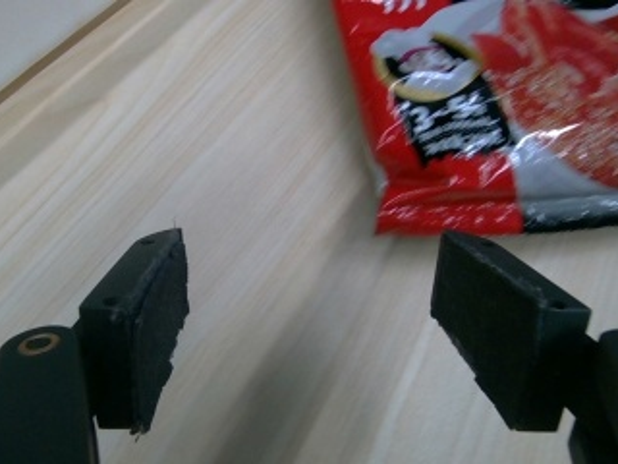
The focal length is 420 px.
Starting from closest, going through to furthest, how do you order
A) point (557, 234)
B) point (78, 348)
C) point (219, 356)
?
point (78, 348)
point (219, 356)
point (557, 234)

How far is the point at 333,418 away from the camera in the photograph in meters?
0.13

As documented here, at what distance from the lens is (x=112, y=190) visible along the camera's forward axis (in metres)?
0.15

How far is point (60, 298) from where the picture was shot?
0.429ft

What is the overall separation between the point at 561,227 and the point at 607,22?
0.321ft

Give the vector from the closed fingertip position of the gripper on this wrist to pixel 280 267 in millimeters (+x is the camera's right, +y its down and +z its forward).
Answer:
(-11, 6, 36)

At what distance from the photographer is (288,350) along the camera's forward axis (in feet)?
0.45

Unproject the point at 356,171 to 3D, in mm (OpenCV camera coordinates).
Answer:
(19, -25, 173)

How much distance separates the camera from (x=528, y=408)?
7.5 cm

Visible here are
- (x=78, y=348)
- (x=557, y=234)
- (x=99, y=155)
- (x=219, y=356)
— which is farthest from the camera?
(x=557, y=234)

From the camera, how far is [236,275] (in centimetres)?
14.5

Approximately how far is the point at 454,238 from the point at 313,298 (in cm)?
6.2

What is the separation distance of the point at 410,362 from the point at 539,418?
68 millimetres

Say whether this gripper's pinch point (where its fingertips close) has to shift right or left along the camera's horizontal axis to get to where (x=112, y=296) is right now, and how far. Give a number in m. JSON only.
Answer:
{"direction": "left", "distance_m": 0.033}

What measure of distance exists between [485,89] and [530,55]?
0.089 ft

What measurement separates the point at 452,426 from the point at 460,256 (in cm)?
7.1

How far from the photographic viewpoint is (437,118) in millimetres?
149

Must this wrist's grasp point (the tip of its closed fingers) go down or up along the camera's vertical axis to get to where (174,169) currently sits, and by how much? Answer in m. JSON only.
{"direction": "up", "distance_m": 0.031}

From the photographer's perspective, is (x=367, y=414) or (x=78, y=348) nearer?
(x=78, y=348)

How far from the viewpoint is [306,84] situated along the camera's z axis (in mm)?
189

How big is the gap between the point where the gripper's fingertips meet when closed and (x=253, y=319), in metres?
0.04

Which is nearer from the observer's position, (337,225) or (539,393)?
(539,393)

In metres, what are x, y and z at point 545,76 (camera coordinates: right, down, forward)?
(0.084, -0.056, 0.157)

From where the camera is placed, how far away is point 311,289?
0.15m

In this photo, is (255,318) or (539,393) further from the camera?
(255,318)

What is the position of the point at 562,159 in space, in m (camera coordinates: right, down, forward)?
(0.085, -0.024, 0.147)

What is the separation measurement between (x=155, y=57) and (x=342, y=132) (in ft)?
0.30
